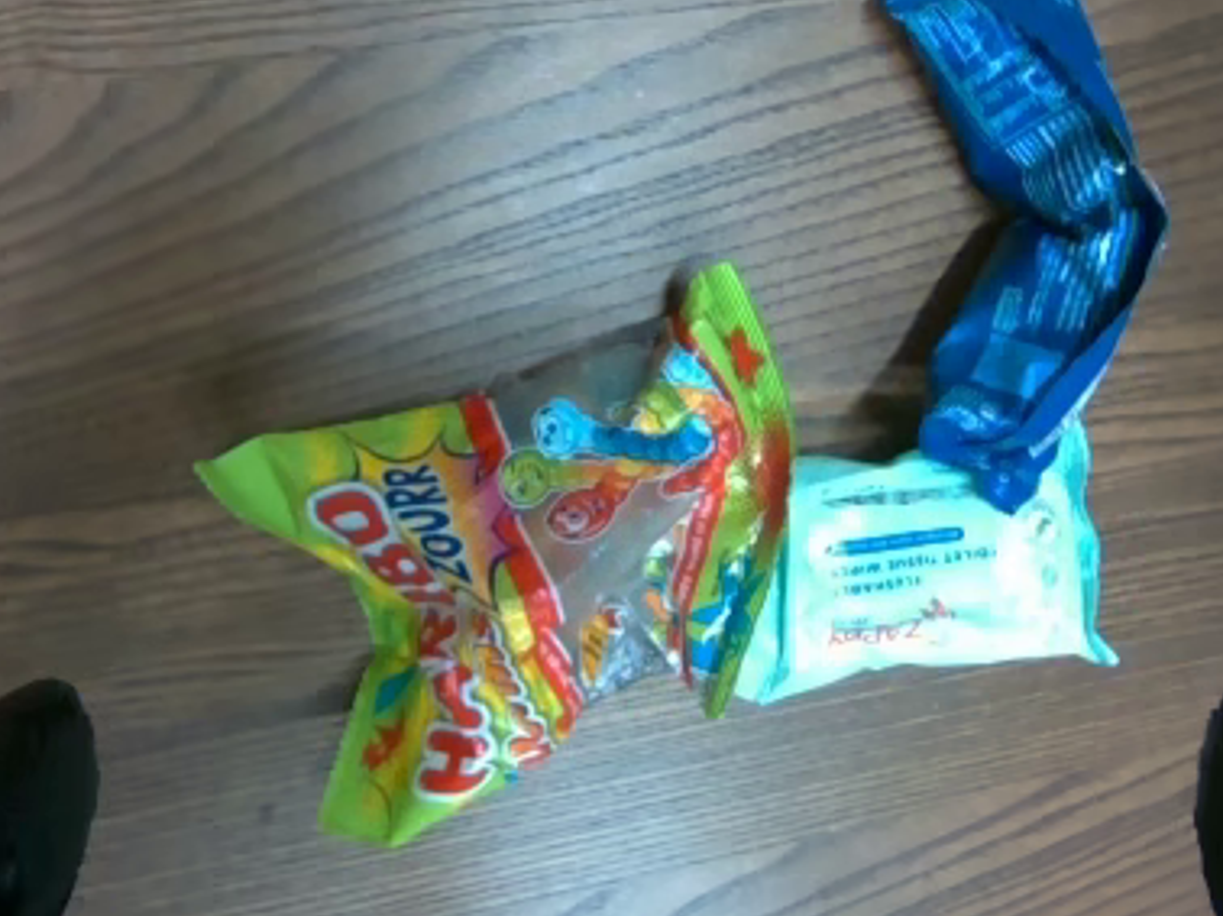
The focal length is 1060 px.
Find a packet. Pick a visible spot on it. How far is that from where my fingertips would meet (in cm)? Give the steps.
Where the fingertips would meet: at (622, 744), depth ≈ 9.5 cm
Packet: at (926, 580), depth ≈ 33.2 cm
Forward = object depth - fingertip depth = 33.2 - 9.5 = 23.7 cm
Right of the fingertips ≈ 9.4 cm
Down from the fingertips ≈ 3.2 cm
Total distance = √(forward² + right² + down²) = √(23.7² + 9.4² + 3.2²) = 25.7 cm
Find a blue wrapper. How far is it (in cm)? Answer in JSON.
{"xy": [991, 14], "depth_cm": 31.6}
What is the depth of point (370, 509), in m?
0.283
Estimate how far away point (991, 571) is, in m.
0.338
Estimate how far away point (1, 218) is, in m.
0.297
